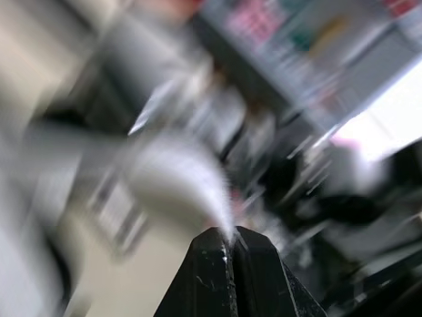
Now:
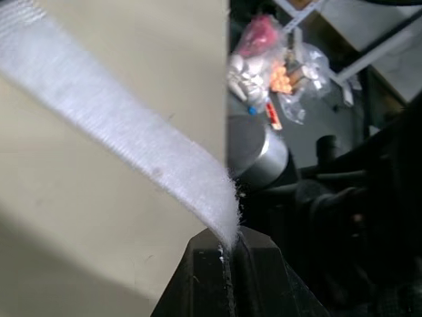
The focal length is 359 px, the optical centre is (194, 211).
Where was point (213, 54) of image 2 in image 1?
hidden
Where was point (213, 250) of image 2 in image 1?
on the gripper
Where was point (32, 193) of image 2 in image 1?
out of view
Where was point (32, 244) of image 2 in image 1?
out of view
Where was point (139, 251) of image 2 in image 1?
out of view
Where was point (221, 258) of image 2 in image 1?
on the gripper
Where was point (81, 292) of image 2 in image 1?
out of view
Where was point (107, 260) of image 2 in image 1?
out of view
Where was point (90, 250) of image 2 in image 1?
out of view
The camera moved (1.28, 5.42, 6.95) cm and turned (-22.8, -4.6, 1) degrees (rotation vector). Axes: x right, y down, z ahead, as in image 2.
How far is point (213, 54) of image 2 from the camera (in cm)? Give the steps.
In image 1: hidden, so can't triangulate
Depth by eye ≈ 20.9 cm
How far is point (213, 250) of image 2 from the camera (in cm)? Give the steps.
In image 1: it moves with the camera, so can't triangulate
Depth by eye ≈ 7.5 cm
